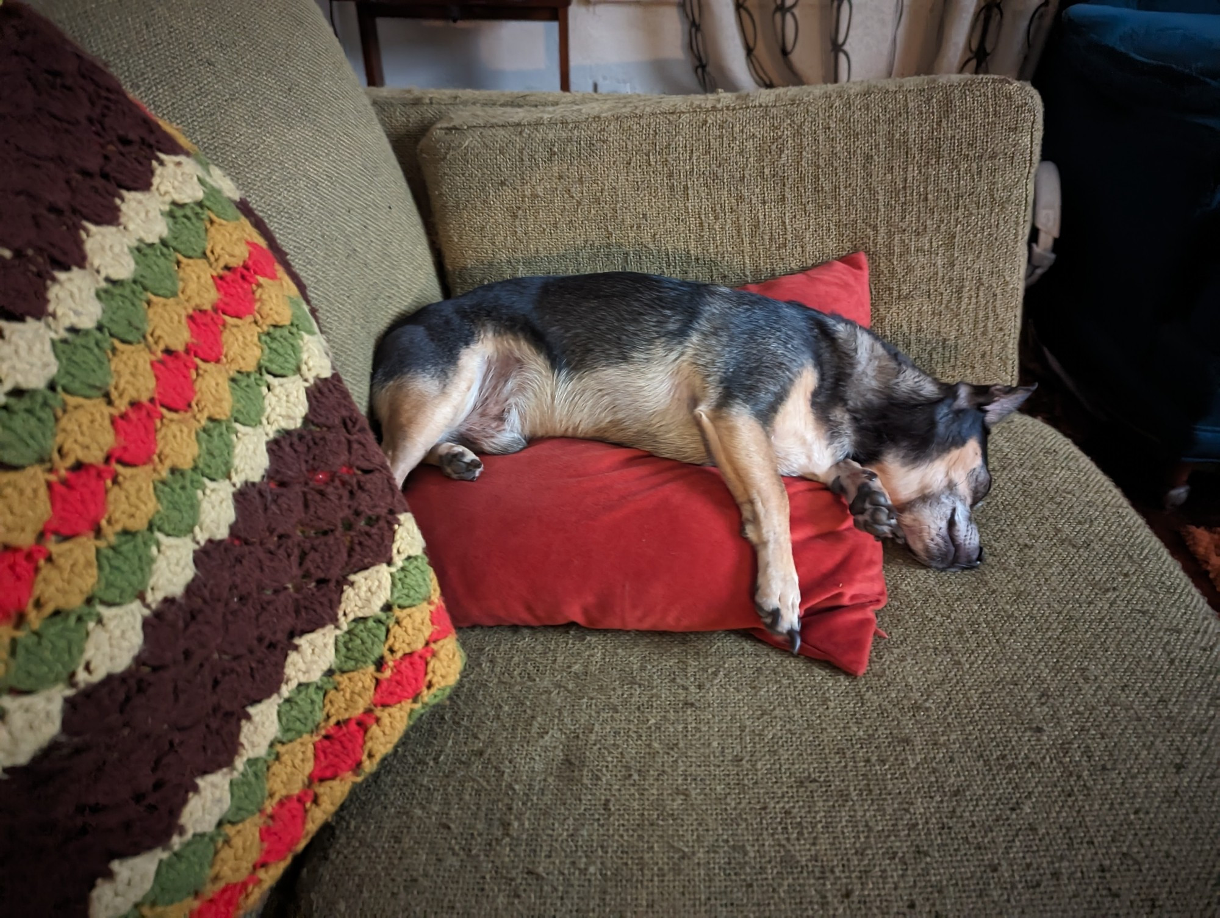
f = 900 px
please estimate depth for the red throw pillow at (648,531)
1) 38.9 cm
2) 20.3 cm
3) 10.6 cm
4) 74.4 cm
4
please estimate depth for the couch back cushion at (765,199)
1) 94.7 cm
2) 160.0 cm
1
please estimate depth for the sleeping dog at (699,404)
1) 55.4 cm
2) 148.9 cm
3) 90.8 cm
3
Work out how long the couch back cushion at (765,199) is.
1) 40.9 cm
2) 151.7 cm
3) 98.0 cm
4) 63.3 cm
4
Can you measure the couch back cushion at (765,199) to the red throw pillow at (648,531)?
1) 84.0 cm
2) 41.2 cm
2
